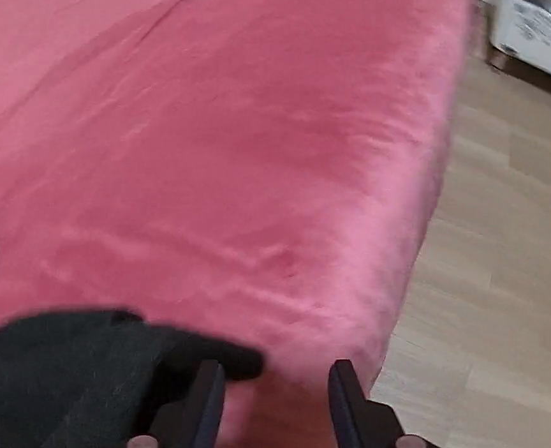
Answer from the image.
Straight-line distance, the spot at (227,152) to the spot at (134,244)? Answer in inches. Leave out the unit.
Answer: 3.1
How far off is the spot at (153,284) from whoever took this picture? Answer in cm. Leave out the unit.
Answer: 19.3
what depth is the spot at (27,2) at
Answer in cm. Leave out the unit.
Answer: 45.1
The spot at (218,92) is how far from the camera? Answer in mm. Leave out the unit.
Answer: 268
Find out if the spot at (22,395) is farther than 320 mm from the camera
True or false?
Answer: false
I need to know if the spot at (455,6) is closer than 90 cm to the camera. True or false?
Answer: true
